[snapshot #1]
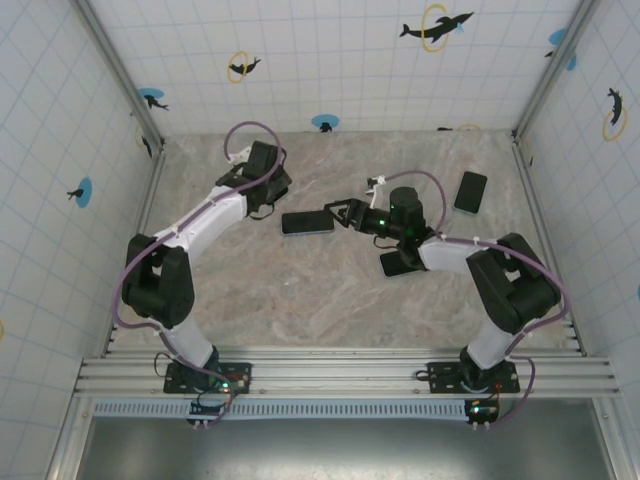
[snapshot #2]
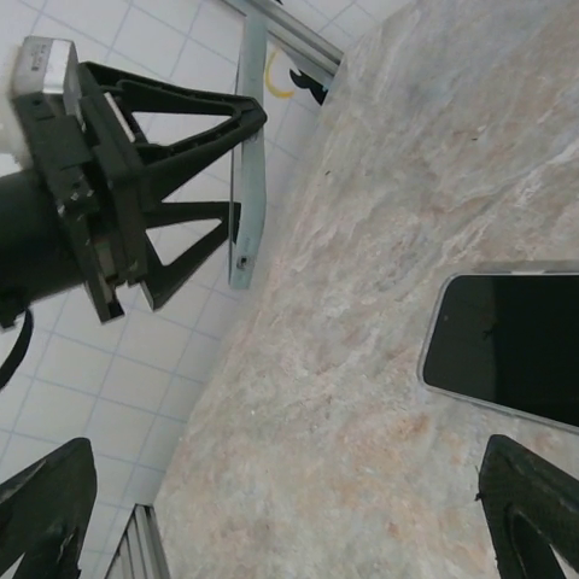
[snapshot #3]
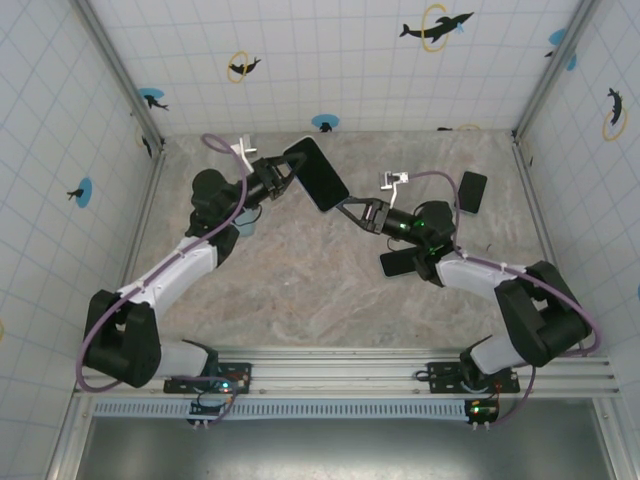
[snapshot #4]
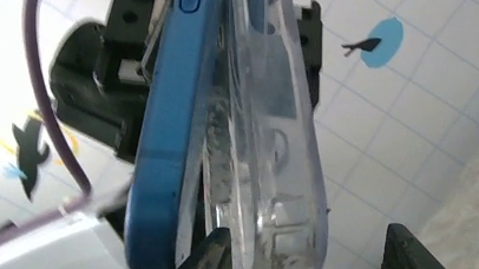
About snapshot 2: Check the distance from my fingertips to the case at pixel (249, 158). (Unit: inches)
6.1
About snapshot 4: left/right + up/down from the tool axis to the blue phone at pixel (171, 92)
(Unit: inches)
0.9 left / 1.5 up
